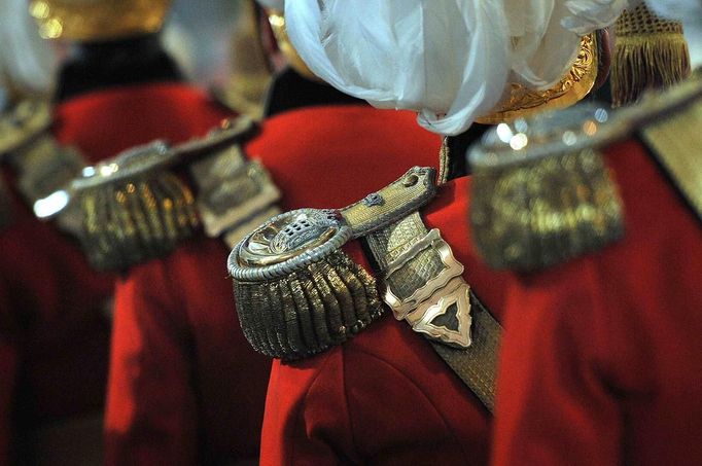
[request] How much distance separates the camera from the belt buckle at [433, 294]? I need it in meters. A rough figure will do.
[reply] 1.5m
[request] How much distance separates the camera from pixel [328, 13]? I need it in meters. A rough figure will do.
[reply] 1.5m
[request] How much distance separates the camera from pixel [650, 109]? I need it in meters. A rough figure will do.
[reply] 1.3m
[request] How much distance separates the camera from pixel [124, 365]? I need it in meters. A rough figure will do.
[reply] 1.9m
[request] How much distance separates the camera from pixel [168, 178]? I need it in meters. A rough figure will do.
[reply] 2.0m
